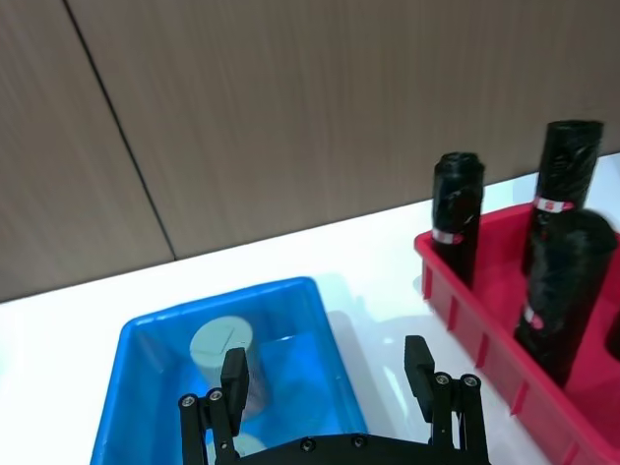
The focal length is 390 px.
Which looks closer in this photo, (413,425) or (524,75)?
(413,425)

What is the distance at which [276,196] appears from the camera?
20.67 inches

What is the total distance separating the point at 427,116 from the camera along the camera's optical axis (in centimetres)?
51.5

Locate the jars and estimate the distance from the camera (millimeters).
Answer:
[219, 344], 294 millimeters

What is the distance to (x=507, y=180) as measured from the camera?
23.95 inches

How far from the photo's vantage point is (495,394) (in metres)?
0.326

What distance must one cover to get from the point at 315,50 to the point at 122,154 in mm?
254

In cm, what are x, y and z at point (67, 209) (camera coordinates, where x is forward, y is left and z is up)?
(46.6, 29.4, 2.7)

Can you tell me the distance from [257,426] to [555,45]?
1.889 feet

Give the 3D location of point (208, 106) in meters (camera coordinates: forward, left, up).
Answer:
(0.444, 0.117, 0.145)

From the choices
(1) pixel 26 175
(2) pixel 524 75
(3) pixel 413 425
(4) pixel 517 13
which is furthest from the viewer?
(2) pixel 524 75

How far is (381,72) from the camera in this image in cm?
46.9

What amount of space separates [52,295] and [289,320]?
1.126 ft

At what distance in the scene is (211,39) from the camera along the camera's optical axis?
0.409 m

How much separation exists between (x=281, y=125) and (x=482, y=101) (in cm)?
27.7

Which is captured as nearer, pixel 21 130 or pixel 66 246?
pixel 21 130

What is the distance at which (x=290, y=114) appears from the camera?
471 millimetres

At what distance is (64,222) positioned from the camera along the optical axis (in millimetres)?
473
